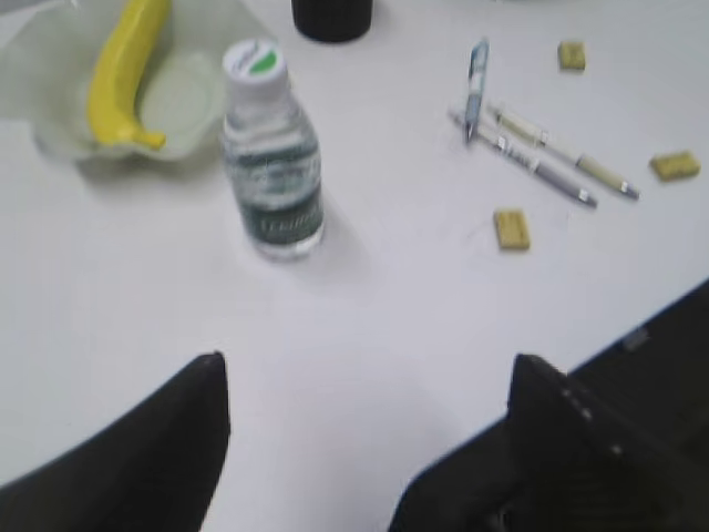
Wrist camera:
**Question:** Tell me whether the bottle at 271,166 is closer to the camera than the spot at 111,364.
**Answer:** yes

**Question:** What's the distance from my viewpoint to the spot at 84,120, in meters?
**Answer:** I'd estimate 0.458 meters.

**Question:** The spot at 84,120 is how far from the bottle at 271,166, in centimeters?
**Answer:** It comes to 24.4 centimeters.

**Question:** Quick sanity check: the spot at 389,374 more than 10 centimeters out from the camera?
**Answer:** yes

